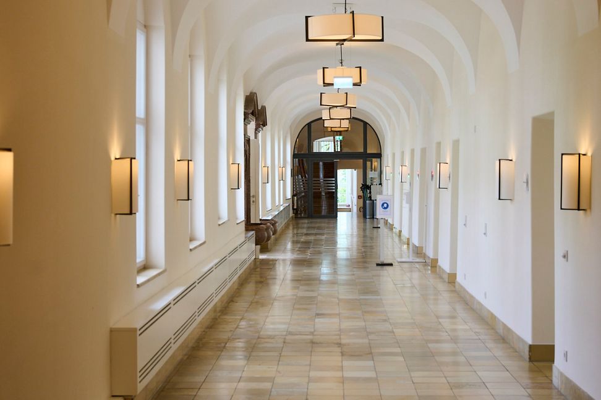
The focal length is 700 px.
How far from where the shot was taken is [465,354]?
7398mm

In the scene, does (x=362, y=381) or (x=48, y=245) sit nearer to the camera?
(x=48, y=245)

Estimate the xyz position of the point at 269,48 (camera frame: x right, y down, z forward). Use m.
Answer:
(-0.59, -2.87, 13.30)

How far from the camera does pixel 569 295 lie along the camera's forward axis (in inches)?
230

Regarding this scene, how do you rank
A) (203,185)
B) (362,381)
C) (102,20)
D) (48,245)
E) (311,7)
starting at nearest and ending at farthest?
(48,245) → (102,20) → (362,381) → (203,185) → (311,7)

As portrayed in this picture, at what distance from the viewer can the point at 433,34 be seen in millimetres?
12250

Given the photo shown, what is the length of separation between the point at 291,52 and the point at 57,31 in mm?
11709

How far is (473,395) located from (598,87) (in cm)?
271

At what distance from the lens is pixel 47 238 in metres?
3.90

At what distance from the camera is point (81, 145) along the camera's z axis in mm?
4508

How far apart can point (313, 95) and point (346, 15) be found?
52.8ft

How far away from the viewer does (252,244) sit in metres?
13.8

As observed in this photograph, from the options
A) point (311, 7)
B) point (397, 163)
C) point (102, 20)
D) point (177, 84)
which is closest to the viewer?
point (102, 20)

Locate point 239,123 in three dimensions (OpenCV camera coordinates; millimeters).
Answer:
(-1185, -1498, 13664)

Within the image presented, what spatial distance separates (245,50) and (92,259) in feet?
26.2

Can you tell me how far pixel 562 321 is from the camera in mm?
6016

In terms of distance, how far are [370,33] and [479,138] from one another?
2.29 metres

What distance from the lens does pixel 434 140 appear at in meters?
14.1

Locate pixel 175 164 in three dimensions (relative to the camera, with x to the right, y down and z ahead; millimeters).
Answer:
(-1359, -386, 7621)

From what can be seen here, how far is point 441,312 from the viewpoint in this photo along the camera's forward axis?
31.8 ft

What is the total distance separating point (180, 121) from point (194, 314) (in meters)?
2.15

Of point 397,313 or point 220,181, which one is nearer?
point 397,313

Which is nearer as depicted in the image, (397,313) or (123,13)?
(123,13)
